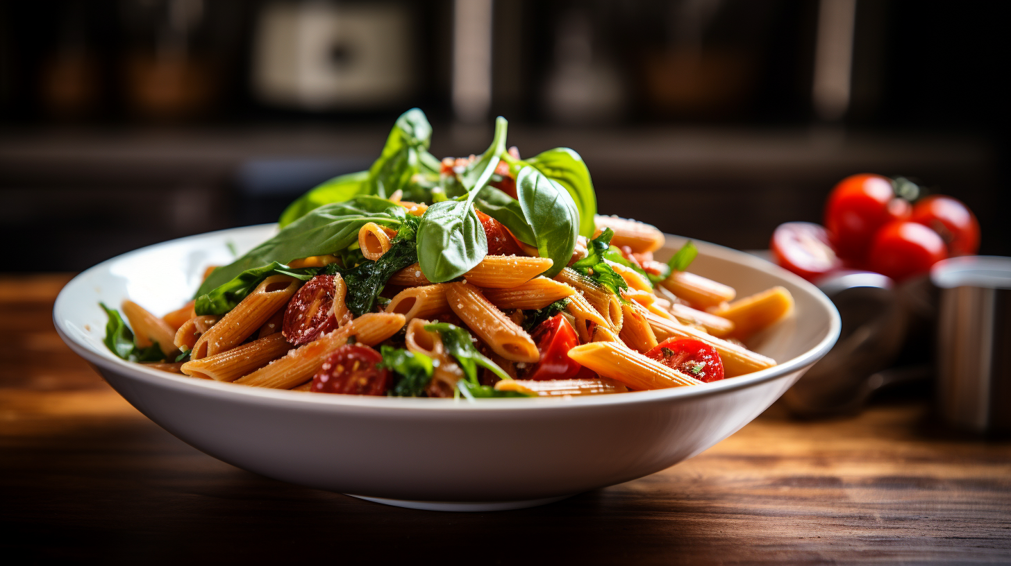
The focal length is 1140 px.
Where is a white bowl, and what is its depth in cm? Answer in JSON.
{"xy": [423, 426], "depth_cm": 30.4}
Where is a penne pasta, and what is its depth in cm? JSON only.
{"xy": [323, 349], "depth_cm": 36.2}
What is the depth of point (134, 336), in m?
0.432
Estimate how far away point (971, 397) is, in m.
0.449
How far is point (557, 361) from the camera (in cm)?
36.7
